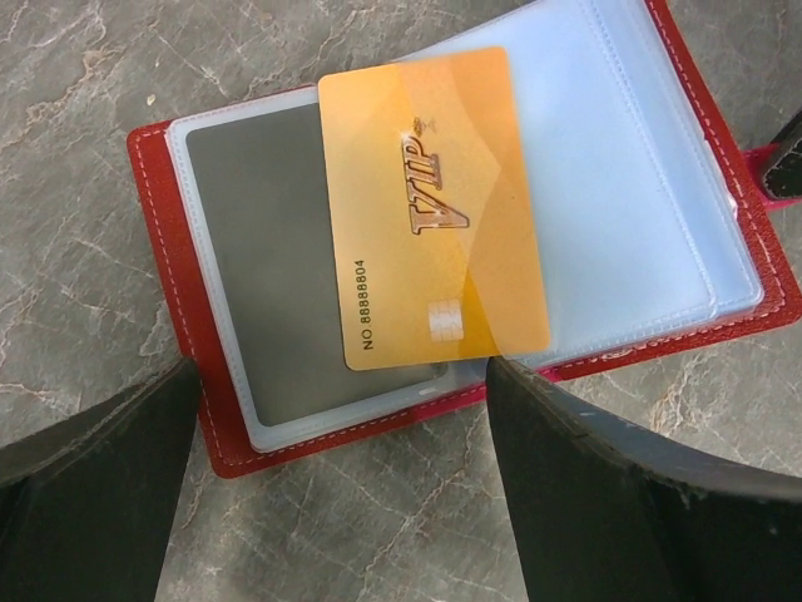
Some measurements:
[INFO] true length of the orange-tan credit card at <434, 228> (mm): 79
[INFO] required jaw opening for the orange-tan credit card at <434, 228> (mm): 51
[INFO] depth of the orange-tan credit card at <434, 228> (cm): 14.0
